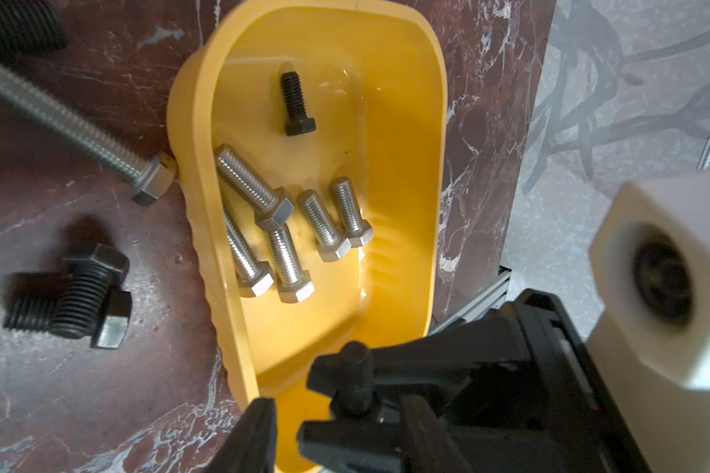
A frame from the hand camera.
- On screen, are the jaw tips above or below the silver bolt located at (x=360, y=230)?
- below
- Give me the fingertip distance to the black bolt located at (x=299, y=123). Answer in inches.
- around 5.7 inches
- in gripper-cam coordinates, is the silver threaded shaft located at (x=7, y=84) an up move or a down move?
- up
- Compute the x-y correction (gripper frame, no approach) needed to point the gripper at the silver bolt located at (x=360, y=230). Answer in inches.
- right 0.7 inches; down 0.9 inches
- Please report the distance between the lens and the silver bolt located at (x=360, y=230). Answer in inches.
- around 9.7 inches
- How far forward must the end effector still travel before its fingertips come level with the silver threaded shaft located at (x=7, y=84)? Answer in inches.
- around 2.2 inches
